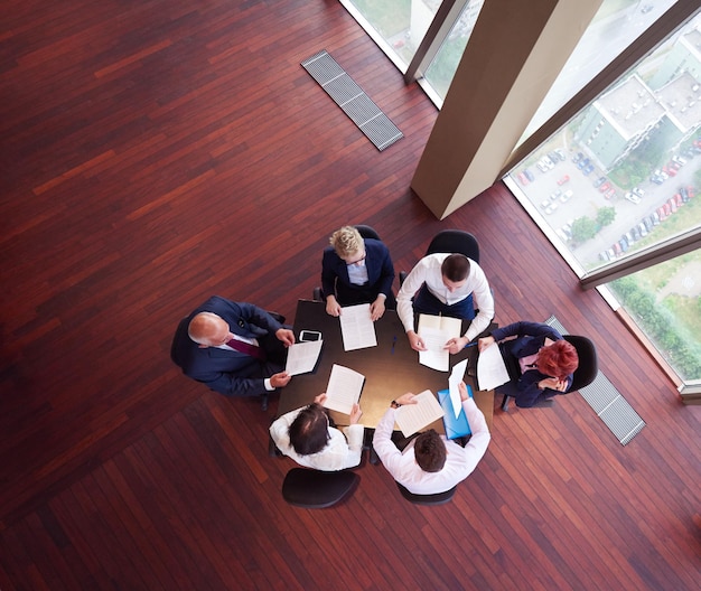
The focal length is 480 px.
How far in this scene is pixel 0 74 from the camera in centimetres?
509

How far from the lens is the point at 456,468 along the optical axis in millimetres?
2830

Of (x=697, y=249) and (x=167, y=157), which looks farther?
(x=167, y=157)

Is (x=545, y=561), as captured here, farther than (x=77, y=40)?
No

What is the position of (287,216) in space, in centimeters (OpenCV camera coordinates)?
(-62, -78, 474)

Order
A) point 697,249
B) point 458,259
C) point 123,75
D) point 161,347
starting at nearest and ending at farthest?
point 458,259, point 697,249, point 161,347, point 123,75

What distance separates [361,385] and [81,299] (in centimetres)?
290

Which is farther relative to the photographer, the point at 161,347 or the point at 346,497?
the point at 161,347

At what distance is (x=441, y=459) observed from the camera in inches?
105

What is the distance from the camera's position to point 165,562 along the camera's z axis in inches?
146

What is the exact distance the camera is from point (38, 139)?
4.89 meters

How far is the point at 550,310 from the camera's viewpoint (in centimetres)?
455

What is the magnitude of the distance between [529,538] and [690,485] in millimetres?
1505

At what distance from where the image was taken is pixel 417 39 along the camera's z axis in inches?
199

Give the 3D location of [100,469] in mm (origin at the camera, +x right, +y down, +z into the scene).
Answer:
(-2034, 1415, 3914)

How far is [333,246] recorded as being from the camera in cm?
326

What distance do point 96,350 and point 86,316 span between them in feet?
1.14

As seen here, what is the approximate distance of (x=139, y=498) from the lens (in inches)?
152

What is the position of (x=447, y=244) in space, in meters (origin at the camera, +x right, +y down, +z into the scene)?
(0.71, -0.37, 3.51)

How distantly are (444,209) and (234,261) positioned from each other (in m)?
2.05

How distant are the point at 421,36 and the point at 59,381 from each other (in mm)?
4777

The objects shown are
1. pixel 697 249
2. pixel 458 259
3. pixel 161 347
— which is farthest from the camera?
pixel 161 347

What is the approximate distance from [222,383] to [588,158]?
353 cm
